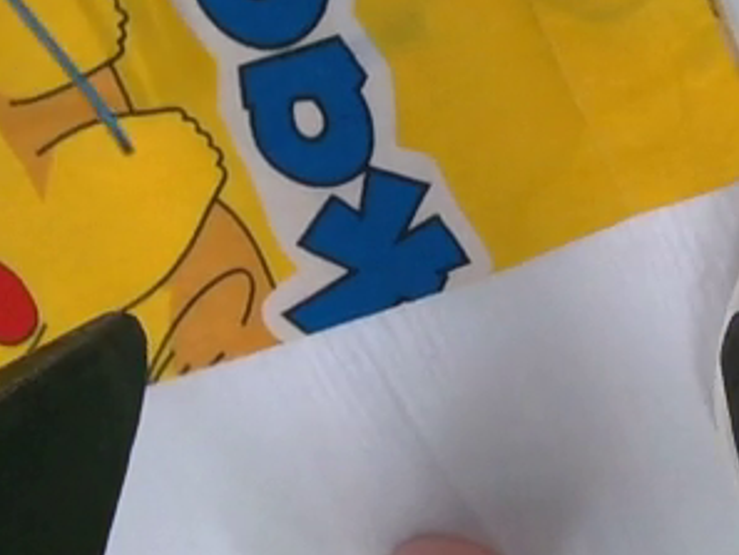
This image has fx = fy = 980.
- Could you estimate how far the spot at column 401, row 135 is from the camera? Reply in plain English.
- Approximately 29.6 centimetres.
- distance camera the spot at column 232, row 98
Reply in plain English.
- Roughly 31.1 centimetres from the viewpoint.
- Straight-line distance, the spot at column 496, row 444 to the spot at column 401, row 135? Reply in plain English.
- 11.3 centimetres
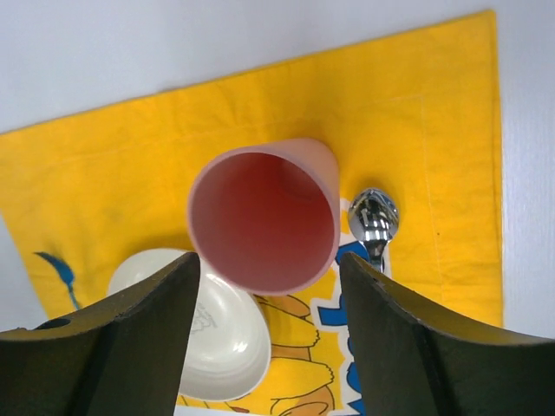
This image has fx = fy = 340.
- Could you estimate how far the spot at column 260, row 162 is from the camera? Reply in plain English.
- Approximately 26.4 centimetres.
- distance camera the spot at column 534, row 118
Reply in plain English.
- Roughly 23.8 centimetres from the viewpoint.
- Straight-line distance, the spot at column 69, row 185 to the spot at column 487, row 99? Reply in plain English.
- 40.6 centimetres
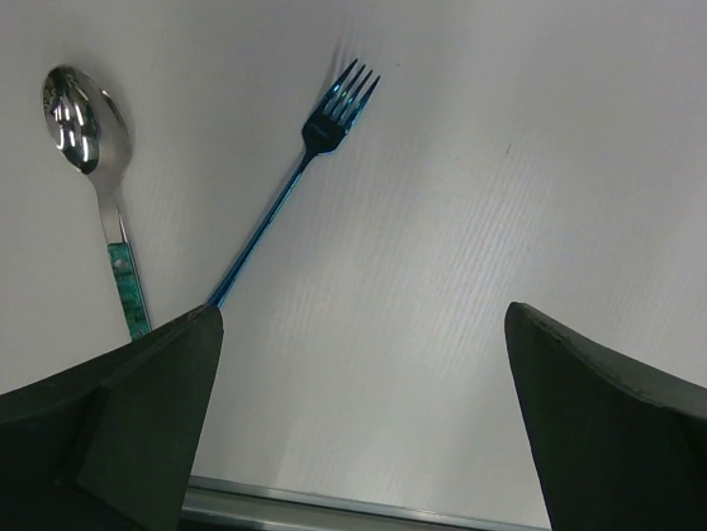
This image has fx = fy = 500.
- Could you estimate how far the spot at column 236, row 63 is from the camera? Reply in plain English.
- Approximately 27.5 centimetres.
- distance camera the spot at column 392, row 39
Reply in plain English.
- Roughly 27.8 centimetres from the viewpoint.
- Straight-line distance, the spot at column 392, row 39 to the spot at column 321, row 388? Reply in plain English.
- 22.7 centimetres
